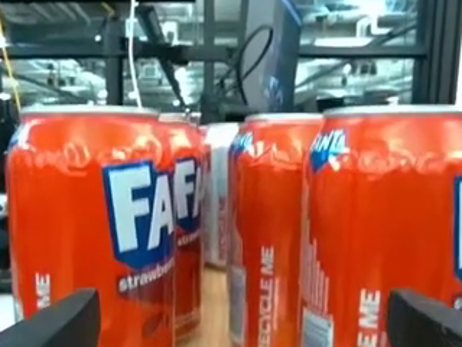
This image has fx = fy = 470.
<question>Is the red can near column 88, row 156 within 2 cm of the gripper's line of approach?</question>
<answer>no</answer>
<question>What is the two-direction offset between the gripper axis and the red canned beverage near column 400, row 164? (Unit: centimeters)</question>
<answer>5.2 cm right, then 2.4 cm up</answer>
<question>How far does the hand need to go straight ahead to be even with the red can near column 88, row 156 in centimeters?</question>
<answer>about 6.1 cm</answer>
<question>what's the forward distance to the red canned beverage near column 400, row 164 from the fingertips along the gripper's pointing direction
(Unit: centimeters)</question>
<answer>about 4.6 cm</answer>
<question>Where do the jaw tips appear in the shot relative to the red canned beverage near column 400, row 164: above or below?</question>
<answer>below</answer>
